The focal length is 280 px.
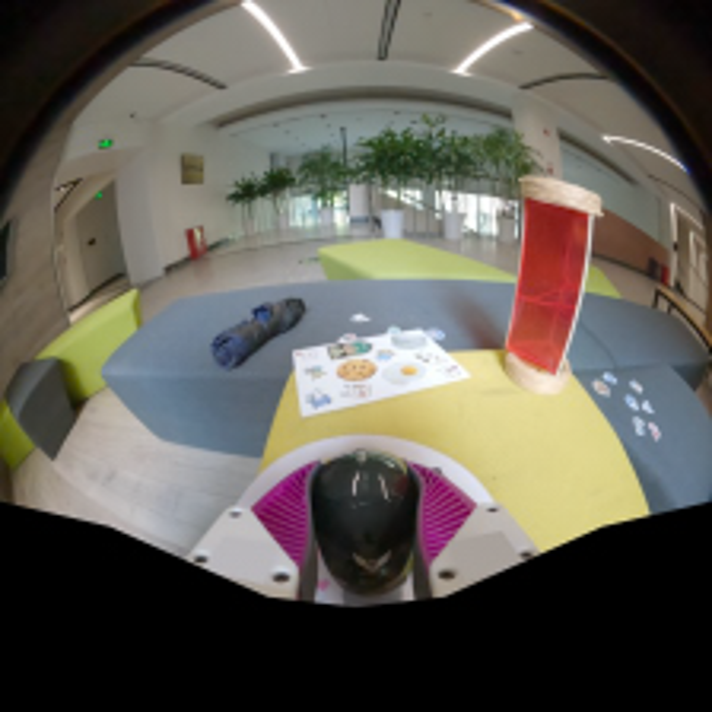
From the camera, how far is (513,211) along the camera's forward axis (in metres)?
3.589

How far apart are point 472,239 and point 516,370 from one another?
405.2 centimetres

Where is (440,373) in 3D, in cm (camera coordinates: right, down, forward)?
(10.7, 2.3, 34.5)

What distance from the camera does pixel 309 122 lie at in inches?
180.53

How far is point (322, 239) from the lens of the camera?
4032mm

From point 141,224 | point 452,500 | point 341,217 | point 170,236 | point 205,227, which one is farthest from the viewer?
point 341,217

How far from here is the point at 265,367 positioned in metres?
0.477

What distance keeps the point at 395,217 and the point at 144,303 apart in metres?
3.421

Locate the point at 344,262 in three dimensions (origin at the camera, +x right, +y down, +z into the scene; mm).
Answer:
(-46, -367, 1057)

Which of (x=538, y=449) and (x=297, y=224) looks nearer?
(x=538, y=449)

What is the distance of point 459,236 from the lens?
3.565 metres

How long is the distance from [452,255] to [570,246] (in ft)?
2.982

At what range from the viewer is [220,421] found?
1.925ft

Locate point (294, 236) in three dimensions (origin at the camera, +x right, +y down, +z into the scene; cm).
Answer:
(-111.6, -211.8, 457.9)

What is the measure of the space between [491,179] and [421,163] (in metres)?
1.140

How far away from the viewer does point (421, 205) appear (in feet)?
13.522

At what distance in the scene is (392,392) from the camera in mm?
321

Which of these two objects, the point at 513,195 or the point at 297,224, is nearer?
the point at 513,195

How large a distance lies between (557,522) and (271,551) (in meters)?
0.234

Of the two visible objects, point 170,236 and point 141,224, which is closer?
point 141,224

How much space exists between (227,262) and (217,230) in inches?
90.73

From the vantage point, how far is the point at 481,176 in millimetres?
3086

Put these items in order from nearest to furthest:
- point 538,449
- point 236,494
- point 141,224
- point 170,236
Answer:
point 538,449 → point 236,494 → point 141,224 → point 170,236
